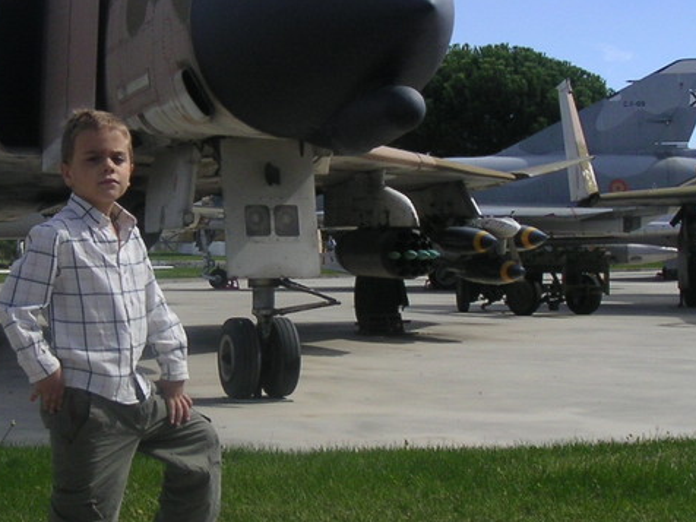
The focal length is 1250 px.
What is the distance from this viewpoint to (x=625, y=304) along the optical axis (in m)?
21.6

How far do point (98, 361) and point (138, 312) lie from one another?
234mm

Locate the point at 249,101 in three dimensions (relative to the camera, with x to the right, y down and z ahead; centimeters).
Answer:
(-53, -85, 665)

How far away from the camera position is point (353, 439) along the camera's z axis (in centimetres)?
675

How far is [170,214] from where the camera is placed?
7.97 m

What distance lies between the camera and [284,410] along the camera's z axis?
7.86 metres

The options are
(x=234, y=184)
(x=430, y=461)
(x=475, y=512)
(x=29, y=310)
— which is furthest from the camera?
(x=234, y=184)

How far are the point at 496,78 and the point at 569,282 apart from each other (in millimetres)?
40718

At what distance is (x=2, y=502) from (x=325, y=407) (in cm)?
370

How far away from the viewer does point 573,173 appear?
1095 inches

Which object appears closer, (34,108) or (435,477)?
(435,477)

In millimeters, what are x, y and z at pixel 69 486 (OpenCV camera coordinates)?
(-790, 640, 3496)

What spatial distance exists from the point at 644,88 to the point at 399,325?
22.7 metres

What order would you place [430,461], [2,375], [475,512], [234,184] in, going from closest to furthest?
[475,512], [430,461], [234,184], [2,375]

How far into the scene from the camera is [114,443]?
3.55 m

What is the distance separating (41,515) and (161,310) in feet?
3.60

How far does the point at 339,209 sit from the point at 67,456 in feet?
28.7

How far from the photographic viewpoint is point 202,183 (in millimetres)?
9831

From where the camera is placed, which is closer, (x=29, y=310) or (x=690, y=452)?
(x=29, y=310)

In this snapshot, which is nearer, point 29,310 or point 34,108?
point 29,310

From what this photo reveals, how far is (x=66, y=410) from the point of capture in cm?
349

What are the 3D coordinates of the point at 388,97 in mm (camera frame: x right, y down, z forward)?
(202, -837, 6412)

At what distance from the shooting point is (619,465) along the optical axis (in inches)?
211
